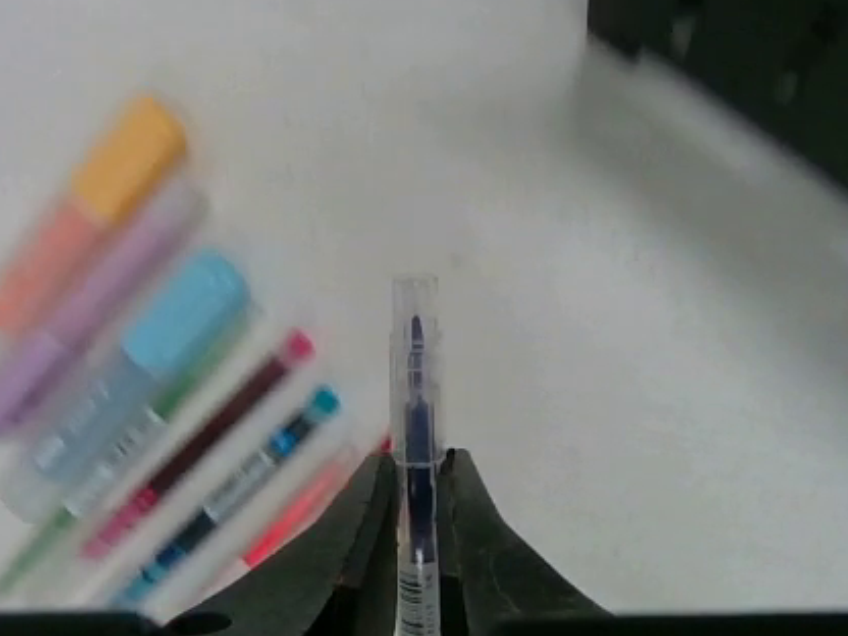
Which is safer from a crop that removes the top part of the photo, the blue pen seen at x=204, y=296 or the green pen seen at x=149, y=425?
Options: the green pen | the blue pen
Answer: the green pen
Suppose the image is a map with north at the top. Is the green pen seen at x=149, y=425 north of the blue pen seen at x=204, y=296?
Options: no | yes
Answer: no
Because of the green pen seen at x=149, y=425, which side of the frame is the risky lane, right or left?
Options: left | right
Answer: left
